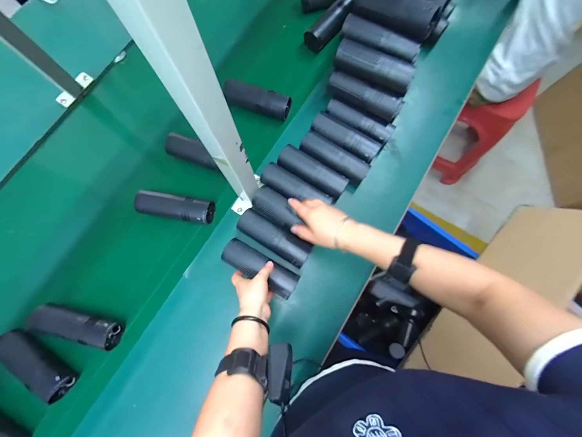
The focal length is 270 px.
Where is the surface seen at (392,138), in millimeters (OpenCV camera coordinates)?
(245, -193, 644)

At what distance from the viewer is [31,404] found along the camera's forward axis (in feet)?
1.859

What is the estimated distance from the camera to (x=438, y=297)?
15.19 inches

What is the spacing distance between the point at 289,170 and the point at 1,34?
627mm

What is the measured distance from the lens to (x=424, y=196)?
4.639 feet

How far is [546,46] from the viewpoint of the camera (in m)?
0.803

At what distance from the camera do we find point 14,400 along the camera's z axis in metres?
0.561

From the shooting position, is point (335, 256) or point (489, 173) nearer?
point (335, 256)

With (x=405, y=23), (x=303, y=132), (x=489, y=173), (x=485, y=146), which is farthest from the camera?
(x=489, y=173)

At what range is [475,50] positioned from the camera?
2.323ft

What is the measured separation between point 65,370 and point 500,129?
148.8 cm

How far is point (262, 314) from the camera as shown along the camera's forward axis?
44.4 centimetres

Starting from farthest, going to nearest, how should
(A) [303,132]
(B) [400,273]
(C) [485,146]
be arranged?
(C) [485,146]
(A) [303,132]
(B) [400,273]

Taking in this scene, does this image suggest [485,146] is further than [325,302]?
Yes

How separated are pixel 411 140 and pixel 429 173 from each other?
0.851 meters

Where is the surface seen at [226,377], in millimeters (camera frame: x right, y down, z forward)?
(-82, 203, 344)

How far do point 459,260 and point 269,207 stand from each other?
0.356 meters

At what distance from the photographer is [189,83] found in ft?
0.795

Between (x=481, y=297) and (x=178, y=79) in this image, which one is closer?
(x=178, y=79)

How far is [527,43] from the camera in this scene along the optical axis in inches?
31.48

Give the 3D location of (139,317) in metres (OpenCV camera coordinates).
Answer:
(-0.326, 0.212, 0.577)

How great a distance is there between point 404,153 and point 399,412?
55.7cm

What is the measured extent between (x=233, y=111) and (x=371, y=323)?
35.04 inches
